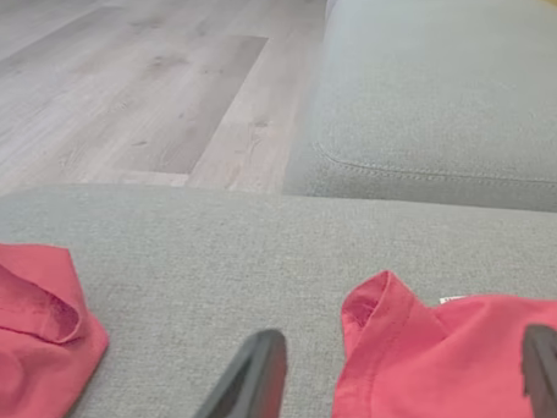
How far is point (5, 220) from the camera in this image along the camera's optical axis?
0.450m

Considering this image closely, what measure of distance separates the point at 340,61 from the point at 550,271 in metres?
0.609

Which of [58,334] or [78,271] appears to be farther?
[78,271]

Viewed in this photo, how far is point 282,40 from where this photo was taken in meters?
2.438

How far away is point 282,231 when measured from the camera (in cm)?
41.1

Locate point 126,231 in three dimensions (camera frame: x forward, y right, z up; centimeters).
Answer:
(42.0, -9.7, -1.6)

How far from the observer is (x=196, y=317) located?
1.065 ft

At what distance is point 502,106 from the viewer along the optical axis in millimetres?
683

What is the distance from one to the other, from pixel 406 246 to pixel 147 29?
89.12 inches

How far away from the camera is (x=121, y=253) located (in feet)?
1.280

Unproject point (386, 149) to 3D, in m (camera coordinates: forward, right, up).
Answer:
(0.625, 0.113, 0.062)

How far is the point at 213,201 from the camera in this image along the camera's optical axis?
47.5cm

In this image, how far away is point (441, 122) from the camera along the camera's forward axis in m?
0.652

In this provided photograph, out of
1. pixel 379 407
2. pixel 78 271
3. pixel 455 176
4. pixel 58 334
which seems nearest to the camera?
pixel 379 407

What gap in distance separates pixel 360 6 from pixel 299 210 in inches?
34.55

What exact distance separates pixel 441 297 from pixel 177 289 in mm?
149

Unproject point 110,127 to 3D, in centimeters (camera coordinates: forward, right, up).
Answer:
(160.1, -39.8, 19.1)

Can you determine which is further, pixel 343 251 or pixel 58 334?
pixel 343 251

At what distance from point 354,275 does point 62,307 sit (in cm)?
15.5

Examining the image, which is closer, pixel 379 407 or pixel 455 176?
pixel 379 407

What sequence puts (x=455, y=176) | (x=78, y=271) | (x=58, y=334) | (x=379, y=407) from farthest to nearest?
(x=455, y=176)
(x=78, y=271)
(x=58, y=334)
(x=379, y=407)

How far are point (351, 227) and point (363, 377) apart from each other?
171 millimetres

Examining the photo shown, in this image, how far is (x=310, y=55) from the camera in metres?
2.281
